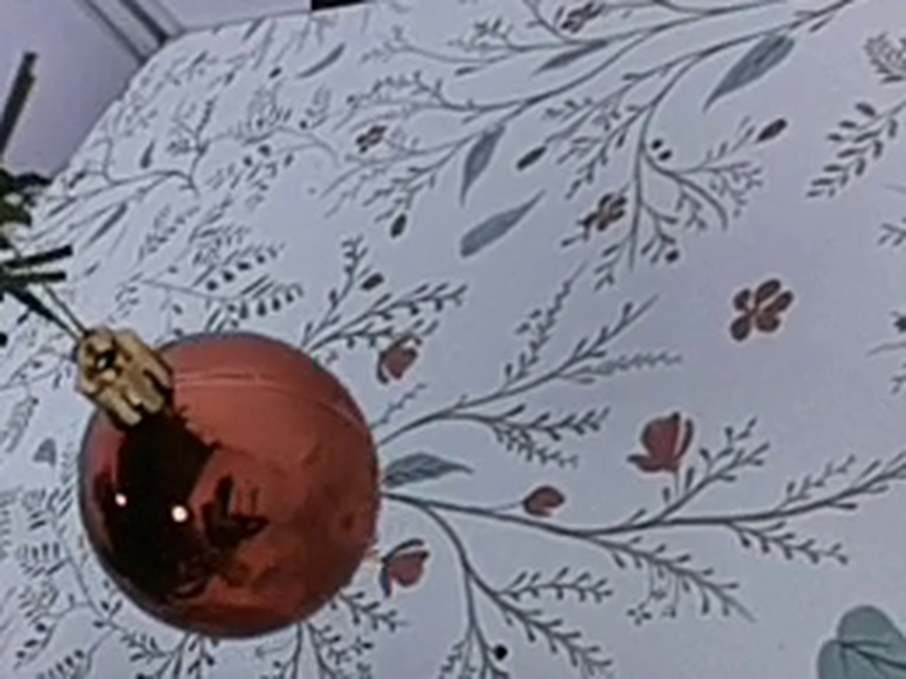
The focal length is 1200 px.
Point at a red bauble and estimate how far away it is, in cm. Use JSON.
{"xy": [225, 502], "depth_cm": 15.2}
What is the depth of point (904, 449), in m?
0.237
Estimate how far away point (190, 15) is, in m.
0.692
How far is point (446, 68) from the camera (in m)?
0.444
